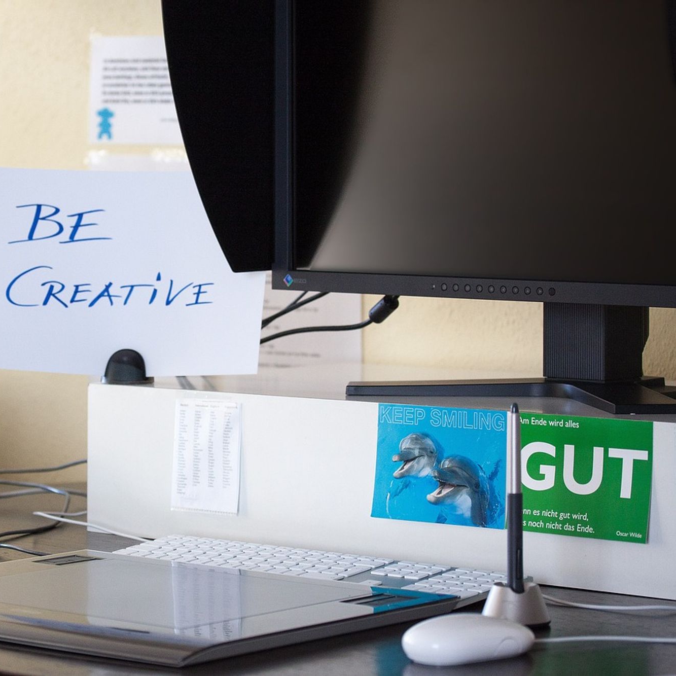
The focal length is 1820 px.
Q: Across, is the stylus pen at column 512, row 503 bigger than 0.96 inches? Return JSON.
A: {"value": false}
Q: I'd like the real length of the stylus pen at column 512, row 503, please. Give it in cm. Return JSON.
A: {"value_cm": 16.0}
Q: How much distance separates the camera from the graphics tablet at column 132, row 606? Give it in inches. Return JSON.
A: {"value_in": 60.4}
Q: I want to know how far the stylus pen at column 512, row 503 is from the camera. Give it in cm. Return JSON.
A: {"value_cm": 153.8}
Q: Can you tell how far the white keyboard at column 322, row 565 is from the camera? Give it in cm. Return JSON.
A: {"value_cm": 167.2}
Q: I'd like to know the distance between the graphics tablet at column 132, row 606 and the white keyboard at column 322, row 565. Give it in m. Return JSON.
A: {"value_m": 0.221}
